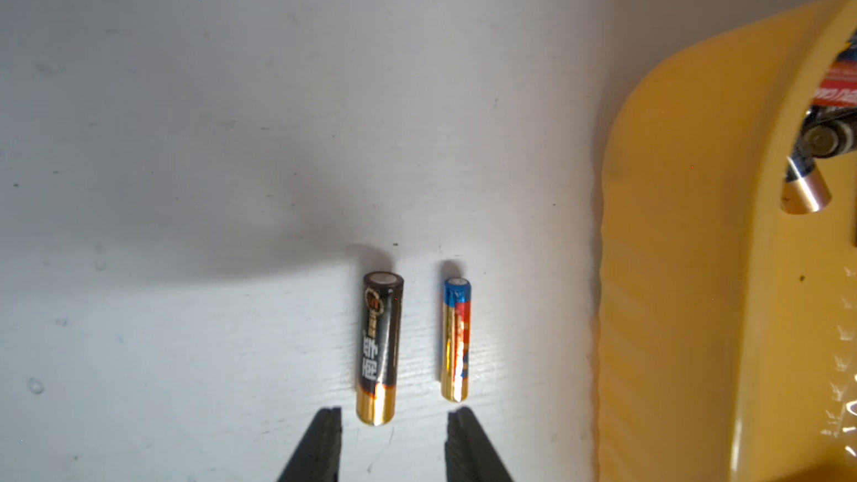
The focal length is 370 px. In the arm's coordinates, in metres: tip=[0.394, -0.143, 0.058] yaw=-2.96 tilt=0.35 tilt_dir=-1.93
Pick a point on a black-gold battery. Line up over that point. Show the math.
Black-gold battery: pixel (380, 353)
Spot straight below the gripper: (381, 358)
Offset right in the picture ≈ 0.000 m
Offset up in the picture ≈ 0.002 m
Picture right, in the arm's axes = (cos(yaw), sin(yaw)) = (cos(-2.96), sin(-2.96)) = (-0.984, -0.181)
Picture up, in the arm's axes = (-sin(yaw), cos(yaw)) = (0.181, -0.984)
Move = offset right × picture right + offset up × picture up = 0.000 × (-0.984, -0.181) + 0.002 × (0.181, -0.984) = (0.000, -0.002) m
Target = tip + move = (0.394, -0.143) + (0.000, -0.002) = (0.394, -0.145) m
Length of the move = √(0.000² + (-0.002)²) = 0.002 m
Lined up already (within 0.02 m)? 0.002 < 0.02, so yes
